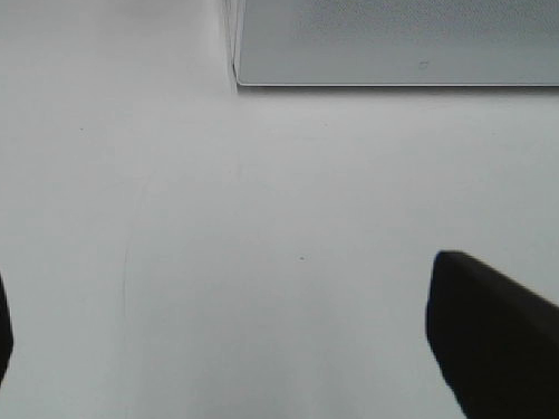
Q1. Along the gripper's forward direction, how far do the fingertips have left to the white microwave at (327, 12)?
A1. Something like 0.400m.

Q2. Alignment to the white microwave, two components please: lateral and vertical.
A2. Slide 0.099m right and 0.041m up.

